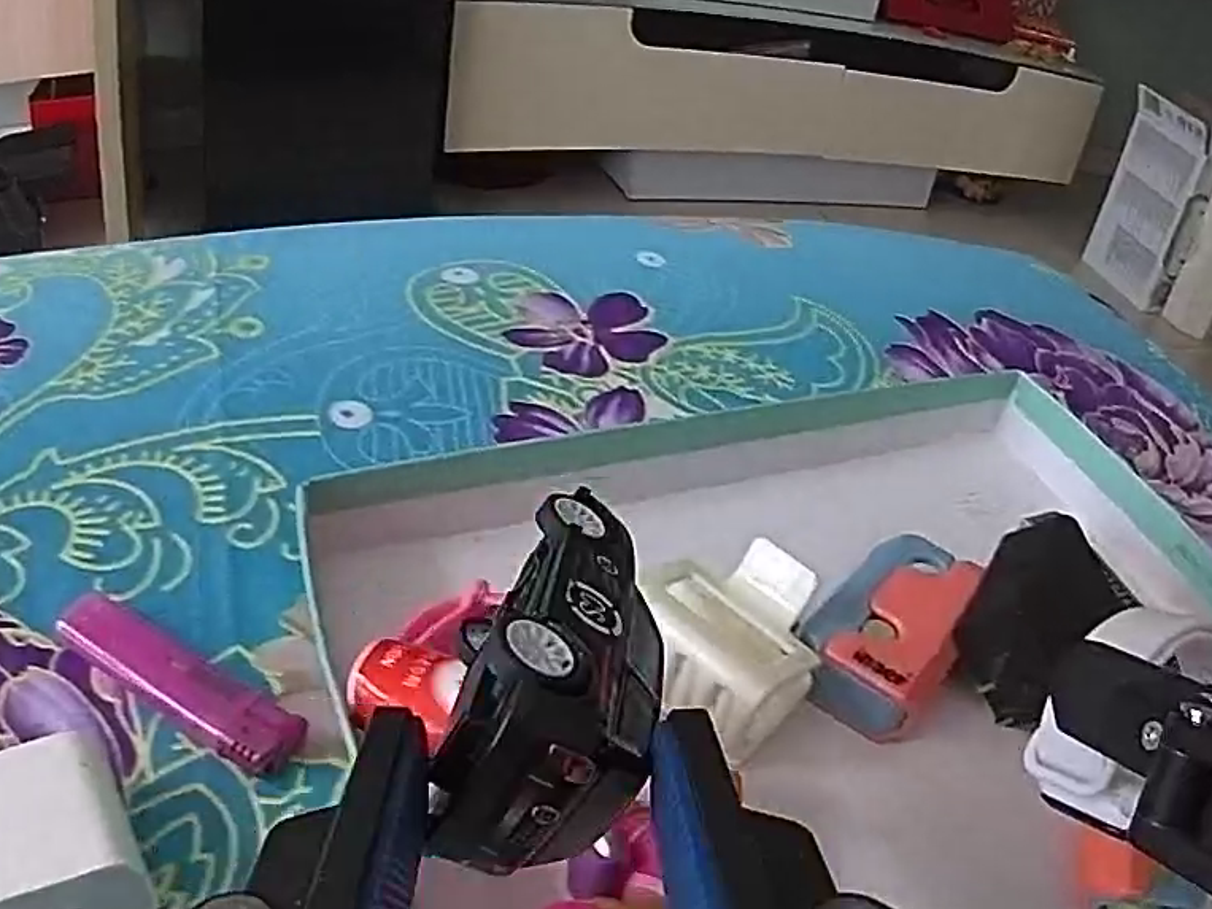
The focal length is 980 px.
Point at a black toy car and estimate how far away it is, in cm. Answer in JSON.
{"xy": [555, 695], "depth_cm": 11.9}
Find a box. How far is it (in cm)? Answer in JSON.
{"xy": [934, 466], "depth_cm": 35.9}
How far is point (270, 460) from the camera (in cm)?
32.3
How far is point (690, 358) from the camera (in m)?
0.395
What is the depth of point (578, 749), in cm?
11.7
